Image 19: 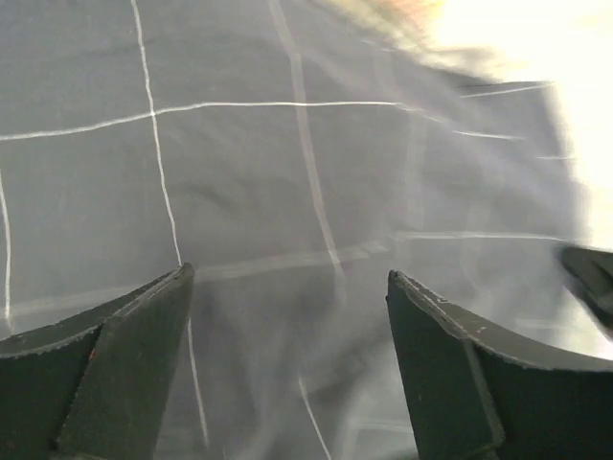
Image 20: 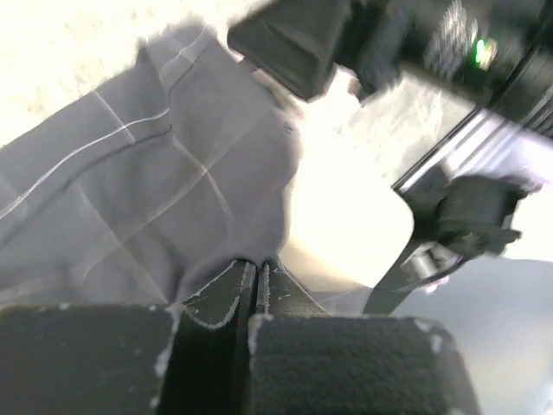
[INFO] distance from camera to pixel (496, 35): 16 centimeters
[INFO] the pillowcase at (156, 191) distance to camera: 29 centimeters
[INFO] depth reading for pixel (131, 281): 27 centimeters
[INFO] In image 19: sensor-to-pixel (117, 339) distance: 9 centimeters
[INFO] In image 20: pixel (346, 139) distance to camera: 44 centimeters
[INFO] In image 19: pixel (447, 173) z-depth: 32 centimeters
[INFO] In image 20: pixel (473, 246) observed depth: 35 centimeters
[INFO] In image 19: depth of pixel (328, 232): 25 centimeters
